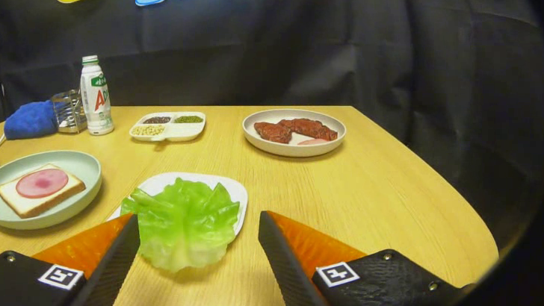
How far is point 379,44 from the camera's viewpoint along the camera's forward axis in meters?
0.62

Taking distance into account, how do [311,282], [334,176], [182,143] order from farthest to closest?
[182,143] > [334,176] > [311,282]

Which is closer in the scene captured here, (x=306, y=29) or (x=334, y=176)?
(x=334, y=176)

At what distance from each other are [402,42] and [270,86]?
457mm

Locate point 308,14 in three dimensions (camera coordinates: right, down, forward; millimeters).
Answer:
(129, -424, 574)

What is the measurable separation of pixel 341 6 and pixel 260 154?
553 millimetres

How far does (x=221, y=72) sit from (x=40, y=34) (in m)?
0.77

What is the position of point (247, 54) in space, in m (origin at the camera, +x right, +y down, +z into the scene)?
(-0.056, -0.308, 0.623)

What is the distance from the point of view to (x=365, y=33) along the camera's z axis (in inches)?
23.73

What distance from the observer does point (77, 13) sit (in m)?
0.50

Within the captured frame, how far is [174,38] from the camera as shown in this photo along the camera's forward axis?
58.3 cm

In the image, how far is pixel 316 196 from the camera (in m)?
0.28

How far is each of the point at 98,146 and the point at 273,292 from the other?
0.41 metres

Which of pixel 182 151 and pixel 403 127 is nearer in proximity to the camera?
pixel 182 151

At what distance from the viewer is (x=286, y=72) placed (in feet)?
2.17

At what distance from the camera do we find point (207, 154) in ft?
1.24

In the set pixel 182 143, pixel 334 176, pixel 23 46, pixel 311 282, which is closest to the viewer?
pixel 311 282

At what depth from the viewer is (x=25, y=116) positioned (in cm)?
35.3

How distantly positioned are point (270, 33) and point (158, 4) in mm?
348

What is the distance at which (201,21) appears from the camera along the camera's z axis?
1.852ft

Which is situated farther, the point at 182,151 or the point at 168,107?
the point at 168,107

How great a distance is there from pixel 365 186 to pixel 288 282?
24.2cm

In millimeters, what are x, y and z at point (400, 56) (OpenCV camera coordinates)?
(418, -302, 617)
